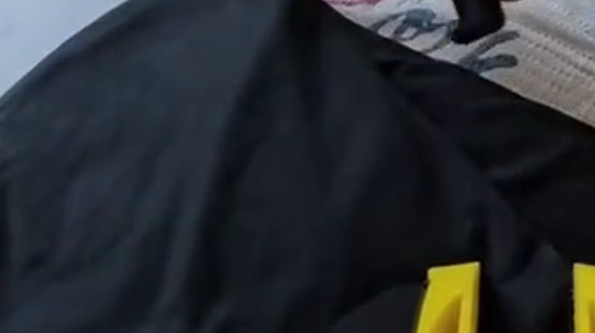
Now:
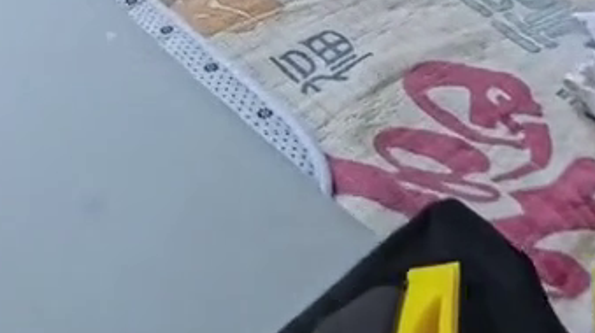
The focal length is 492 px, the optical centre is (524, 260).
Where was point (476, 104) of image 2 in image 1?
out of view
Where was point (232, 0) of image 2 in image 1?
out of view
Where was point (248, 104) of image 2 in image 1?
out of view
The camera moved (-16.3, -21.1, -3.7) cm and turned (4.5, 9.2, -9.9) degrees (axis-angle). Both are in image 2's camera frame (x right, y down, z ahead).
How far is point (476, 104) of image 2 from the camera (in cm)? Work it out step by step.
In image 1: out of view, so can't triangulate
Depth by eye ≈ 39.3 cm
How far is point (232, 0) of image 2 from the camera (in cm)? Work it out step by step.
In image 1: out of view, so can't triangulate
Depth by eye ≈ 34.6 cm
